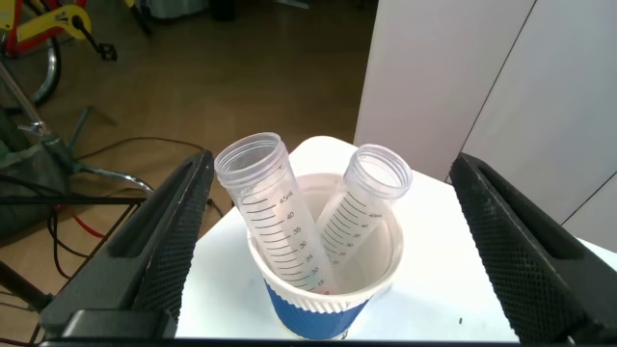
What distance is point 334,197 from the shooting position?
16.2cm

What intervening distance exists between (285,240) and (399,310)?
0.399 feet

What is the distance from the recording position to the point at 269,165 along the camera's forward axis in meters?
0.130

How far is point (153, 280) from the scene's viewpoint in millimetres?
73

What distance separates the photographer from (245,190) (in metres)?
0.130

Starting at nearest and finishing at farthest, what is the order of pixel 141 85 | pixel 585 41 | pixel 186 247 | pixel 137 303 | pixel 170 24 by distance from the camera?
pixel 137 303 < pixel 186 247 < pixel 585 41 < pixel 141 85 < pixel 170 24

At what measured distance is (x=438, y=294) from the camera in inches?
8.83

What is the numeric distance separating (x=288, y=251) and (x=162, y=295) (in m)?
0.073

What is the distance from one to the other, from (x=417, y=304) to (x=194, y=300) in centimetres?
15.7

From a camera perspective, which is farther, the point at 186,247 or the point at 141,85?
the point at 141,85

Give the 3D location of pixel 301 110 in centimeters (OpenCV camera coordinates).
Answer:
(-0.9, -34.5, 173.2)

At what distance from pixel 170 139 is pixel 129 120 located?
0.301 m

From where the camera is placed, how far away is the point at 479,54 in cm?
85.0

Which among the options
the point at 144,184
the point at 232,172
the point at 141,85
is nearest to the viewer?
the point at 232,172

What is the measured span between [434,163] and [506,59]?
0.408 meters

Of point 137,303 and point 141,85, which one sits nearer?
point 137,303

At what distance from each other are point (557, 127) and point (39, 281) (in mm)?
1687

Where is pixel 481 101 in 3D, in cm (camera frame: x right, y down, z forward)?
(54.7, -21.7, 94.7)

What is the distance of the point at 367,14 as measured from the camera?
2.709 m

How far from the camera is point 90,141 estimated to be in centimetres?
154.0

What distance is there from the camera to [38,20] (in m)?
1.663

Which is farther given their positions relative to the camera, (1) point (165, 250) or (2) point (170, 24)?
(2) point (170, 24)

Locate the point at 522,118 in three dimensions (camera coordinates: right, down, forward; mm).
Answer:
(662, -165, 933)
